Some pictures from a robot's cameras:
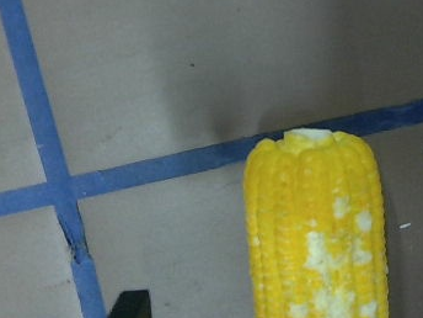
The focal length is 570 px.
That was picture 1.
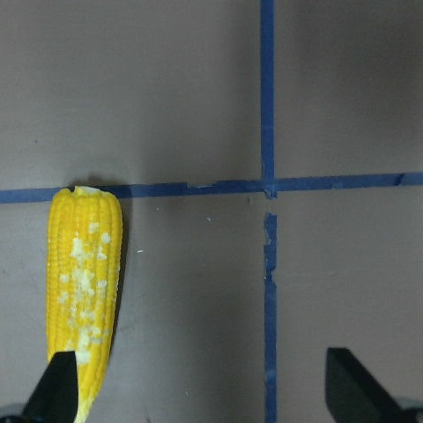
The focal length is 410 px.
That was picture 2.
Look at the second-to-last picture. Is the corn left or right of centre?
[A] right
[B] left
A
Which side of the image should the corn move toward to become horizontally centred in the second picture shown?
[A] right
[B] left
A
